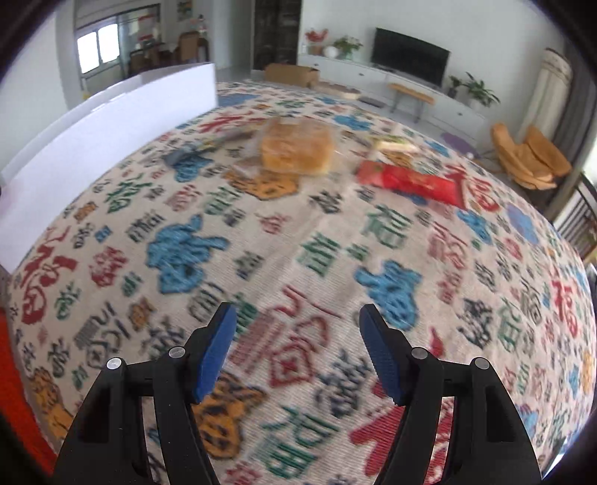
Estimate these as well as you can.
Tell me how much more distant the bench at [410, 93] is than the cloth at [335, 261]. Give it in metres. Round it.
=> 1.55
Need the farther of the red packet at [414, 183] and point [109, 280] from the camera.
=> red packet at [414, 183]
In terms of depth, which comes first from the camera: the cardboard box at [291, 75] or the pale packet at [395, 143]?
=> pale packet
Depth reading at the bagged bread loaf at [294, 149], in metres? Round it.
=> 0.20
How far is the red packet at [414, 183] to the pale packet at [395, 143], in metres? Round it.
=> 0.11
